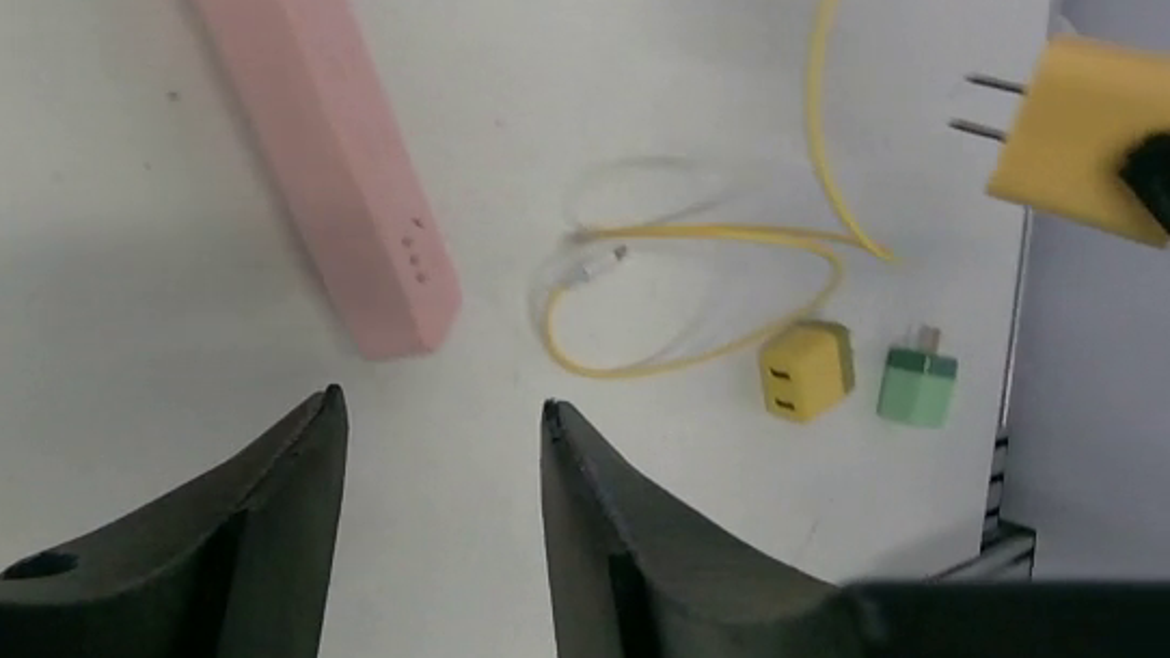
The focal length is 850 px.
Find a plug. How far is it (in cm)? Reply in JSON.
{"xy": [808, 361], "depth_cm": 42.9}
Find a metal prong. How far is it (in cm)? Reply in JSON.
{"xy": [957, 124], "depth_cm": 52.8}
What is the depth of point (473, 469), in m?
0.344
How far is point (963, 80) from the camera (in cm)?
52.6
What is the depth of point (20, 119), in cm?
23.3
